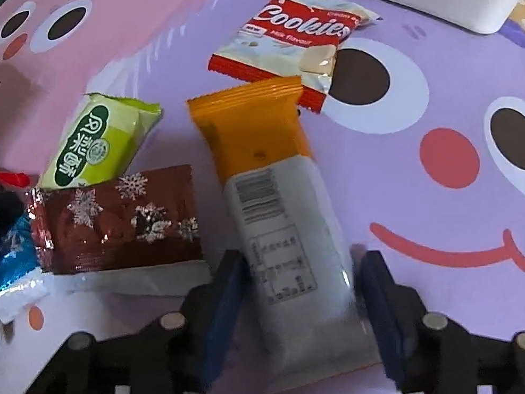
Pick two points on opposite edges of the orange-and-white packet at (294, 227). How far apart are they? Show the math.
Actual size ≈ 3.5 cm
Opposite edges: (241, 243), (336, 216)
Apparent size = √((336 − 241)² + (243 − 216)²) = 99 px
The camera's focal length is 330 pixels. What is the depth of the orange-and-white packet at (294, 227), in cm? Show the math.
Distance = focal length × actual size ÷ apparent size = 330 × 3.5 ÷ 99 = 11.7 cm
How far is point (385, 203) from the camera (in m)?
0.138
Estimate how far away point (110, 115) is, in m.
0.137
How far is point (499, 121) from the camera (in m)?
0.158
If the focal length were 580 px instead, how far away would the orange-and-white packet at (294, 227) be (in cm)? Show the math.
Distance = focal length × actual size ÷ apparent size = 580 × 3.5 ÷ 99 = 20.5 cm
